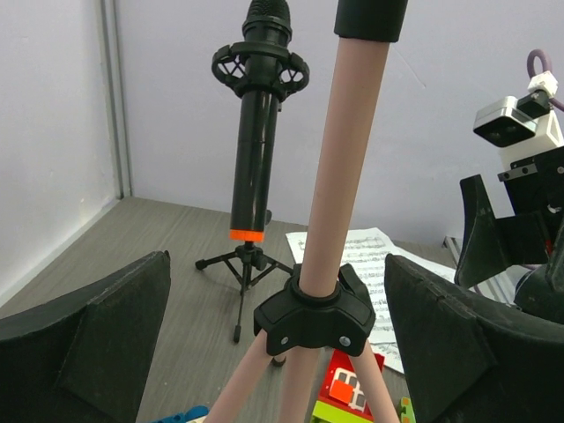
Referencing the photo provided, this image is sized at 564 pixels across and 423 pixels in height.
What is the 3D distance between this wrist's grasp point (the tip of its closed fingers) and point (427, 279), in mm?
60

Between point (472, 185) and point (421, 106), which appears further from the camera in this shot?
point (421, 106)

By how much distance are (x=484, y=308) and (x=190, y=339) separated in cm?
48.6

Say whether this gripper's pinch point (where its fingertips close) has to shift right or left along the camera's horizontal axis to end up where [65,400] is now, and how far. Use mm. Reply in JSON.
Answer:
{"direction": "left", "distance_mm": 42}

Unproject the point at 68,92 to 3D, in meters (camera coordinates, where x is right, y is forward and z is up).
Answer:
(-0.364, 0.645, 0.204)

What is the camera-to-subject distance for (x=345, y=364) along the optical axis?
500 millimetres

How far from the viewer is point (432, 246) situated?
2.597 feet

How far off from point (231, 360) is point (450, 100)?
0.58m

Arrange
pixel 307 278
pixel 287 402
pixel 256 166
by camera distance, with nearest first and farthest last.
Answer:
pixel 307 278, pixel 287 402, pixel 256 166

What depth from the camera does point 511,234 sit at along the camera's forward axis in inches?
14.40

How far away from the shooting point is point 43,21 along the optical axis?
1.860 feet

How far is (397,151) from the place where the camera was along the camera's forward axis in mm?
748

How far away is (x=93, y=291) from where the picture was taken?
10.1cm

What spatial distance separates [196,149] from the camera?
80.2 centimetres

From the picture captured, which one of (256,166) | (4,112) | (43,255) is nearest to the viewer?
(256,166)

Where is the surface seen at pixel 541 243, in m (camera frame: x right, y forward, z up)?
(0.238, 0.346, -0.030)

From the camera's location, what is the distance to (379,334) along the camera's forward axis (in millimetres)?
557

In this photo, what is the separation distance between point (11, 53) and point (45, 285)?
1.099 ft

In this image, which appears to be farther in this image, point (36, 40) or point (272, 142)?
point (36, 40)

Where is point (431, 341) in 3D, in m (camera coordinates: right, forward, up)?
(0.041, 0.103, -0.035)

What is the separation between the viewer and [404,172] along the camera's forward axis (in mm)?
767

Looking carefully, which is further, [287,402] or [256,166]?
[256,166]

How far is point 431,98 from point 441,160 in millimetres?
127

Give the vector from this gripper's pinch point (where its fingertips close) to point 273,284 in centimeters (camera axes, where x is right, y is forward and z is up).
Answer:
(-1.2, 48.5, -10.2)

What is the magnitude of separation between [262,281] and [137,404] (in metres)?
0.52

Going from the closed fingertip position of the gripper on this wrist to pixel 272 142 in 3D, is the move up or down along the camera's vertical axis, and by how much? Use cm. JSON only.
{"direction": "up", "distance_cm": 8.6}

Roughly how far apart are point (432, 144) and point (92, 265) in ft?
2.14
